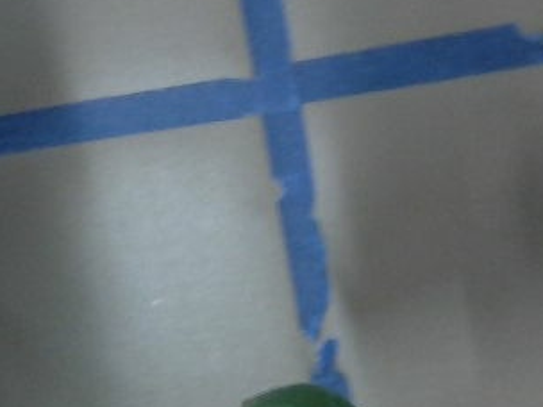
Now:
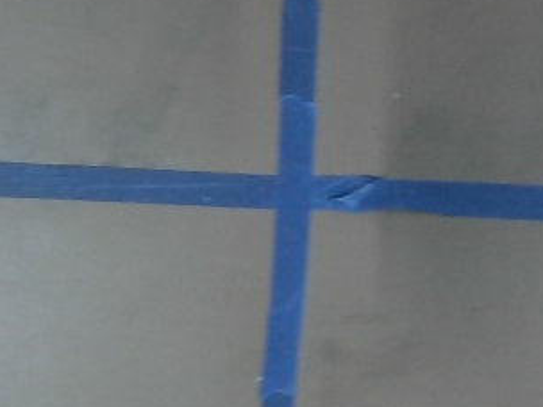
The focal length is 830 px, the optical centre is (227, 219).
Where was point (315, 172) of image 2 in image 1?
out of view
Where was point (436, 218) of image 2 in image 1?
out of view
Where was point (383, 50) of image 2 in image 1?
out of view
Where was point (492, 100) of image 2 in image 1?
out of view
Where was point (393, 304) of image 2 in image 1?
out of view
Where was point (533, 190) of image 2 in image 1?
out of view
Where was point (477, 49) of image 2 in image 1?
out of view
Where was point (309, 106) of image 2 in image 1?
out of view
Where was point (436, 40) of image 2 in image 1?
out of view
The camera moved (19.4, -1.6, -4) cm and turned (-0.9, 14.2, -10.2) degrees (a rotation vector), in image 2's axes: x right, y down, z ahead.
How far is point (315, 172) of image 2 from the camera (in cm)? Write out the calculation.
Match in image 1: out of view, so can't triangulate
Depth ≈ 23.1 cm
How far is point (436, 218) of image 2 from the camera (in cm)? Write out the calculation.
Match in image 1: out of view, so can't triangulate
Depth ≈ 23.4 cm
